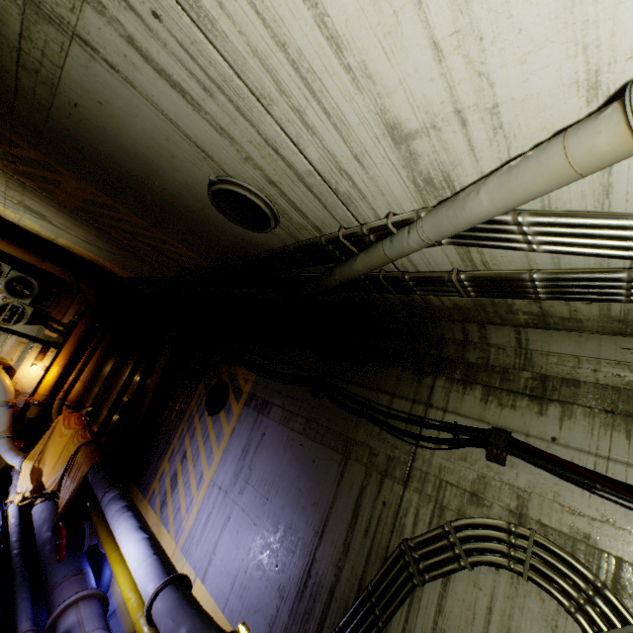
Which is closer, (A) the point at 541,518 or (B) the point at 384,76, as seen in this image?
(B) the point at 384,76

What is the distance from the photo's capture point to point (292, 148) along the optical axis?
8.11ft

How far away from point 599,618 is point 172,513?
7.06 metres

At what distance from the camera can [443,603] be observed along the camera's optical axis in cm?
343

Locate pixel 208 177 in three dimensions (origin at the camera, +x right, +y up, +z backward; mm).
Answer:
(-1129, 1448, -3299)

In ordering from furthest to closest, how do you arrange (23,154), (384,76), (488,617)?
(23,154) > (488,617) > (384,76)

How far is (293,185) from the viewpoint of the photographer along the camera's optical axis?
289cm

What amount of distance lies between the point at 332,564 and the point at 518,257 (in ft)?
14.7

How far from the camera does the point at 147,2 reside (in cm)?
183

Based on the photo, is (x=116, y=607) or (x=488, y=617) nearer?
(x=488, y=617)

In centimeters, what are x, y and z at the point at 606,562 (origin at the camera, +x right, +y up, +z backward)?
(263, -223, -287)

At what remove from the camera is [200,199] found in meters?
3.81

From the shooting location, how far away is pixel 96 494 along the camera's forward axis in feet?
22.1

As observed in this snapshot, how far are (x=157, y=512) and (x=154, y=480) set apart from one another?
839 millimetres

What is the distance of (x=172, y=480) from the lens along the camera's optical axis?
7.30 m

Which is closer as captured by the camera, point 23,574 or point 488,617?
point 488,617

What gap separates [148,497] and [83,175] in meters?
7.08

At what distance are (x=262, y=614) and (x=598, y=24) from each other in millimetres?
6718

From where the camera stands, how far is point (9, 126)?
3.89m

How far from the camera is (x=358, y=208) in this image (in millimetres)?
2848

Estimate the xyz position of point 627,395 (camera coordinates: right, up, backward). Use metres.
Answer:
(3.21, -0.81, -3.27)

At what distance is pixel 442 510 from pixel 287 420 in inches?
118

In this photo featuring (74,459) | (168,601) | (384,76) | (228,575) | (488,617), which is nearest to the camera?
(384,76)
